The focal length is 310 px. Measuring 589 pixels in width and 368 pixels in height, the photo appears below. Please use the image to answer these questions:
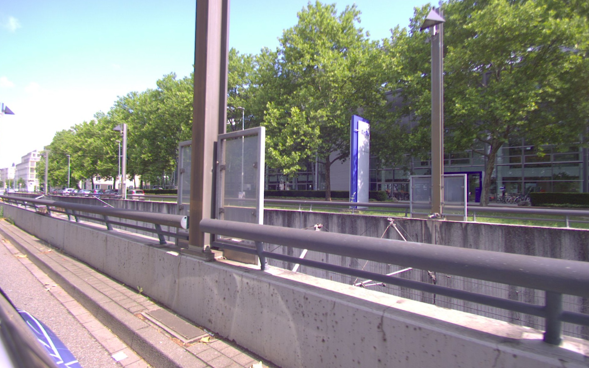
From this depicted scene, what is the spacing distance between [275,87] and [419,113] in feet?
69.2

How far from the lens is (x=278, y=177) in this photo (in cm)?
250

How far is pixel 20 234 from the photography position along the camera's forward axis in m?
9.05

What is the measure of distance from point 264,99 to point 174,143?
146 ft

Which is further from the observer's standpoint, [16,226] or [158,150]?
[158,150]

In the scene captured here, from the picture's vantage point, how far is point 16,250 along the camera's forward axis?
7.33 meters

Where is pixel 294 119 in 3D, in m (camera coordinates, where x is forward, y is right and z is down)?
(2.59, 0.00, -0.52)

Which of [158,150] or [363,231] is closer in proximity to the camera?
[363,231]

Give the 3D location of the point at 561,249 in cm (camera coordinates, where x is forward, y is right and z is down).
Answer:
(714, 613, 145)

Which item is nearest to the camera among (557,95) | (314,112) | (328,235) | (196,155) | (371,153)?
(314,112)

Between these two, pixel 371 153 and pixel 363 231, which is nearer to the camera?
pixel 363 231

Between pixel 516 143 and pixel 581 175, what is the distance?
2722cm

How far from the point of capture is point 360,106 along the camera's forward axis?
7.35ft

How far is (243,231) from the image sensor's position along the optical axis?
14581 mm

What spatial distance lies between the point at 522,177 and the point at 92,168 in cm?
7454

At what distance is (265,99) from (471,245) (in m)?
7.98

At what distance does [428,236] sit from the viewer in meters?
9.07

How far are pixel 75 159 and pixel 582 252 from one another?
86.7m

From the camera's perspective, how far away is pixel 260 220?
1382cm

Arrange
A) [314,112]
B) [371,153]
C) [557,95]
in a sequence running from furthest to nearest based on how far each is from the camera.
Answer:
[371,153] > [557,95] > [314,112]

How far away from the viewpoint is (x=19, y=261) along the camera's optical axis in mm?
6236

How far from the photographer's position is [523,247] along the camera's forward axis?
7.65 m

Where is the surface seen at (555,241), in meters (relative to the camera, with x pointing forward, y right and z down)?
(7.26, 6.07, 1.32)
